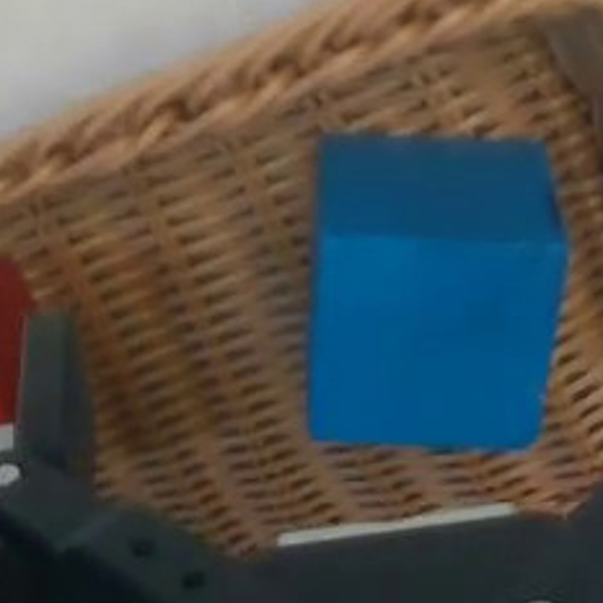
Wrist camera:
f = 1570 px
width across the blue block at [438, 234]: 4.9 centimeters
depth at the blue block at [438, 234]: 31.5 centimeters
